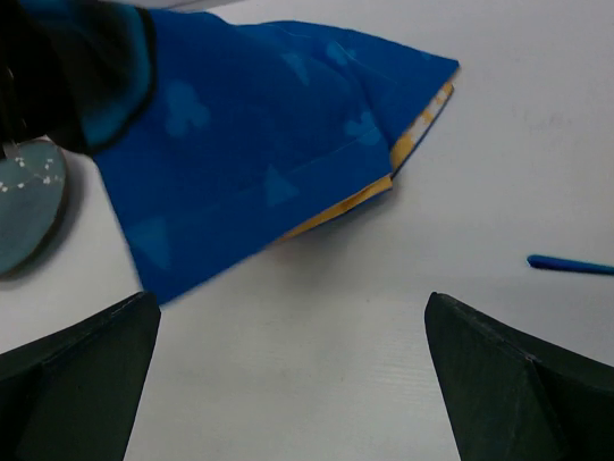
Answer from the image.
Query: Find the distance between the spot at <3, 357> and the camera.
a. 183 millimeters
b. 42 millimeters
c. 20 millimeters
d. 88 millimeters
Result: d
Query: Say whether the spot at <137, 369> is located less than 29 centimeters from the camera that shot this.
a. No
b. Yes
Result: b
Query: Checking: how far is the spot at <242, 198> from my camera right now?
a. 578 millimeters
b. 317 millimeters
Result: b
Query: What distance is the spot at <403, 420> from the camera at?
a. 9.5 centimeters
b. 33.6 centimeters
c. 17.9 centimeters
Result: b
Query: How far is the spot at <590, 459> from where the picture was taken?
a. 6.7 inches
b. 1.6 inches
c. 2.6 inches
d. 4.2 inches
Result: c
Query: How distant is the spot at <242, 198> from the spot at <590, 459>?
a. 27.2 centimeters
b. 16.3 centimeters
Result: a
